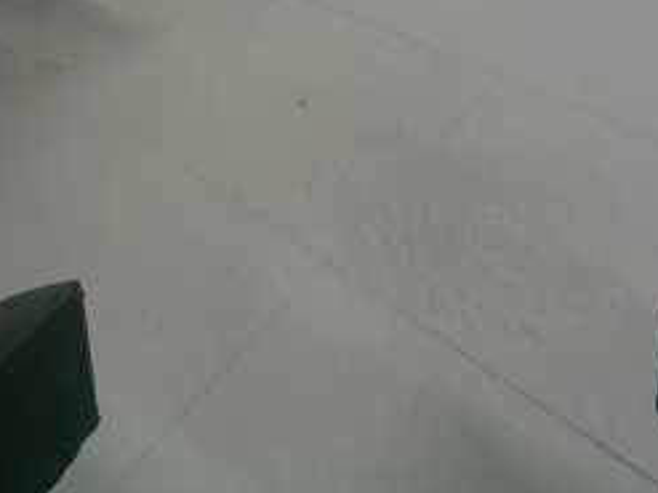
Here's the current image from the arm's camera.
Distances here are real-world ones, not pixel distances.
* **dist pixel column 187, row 462 to pixel column 419, row 121:** 128 millimetres.
* **pixel column 254, row 409 or pixel column 30, row 214 in front:** Pixel column 254, row 409.
* **pixel column 408, row 465 depth value:** 137 millimetres.
* **camera-to-pixel column 587, row 25 distance:** 210 millimetres.
* **pixel column 249, row 486 distance from pixel column 254, row 409:** 19 millimetres.
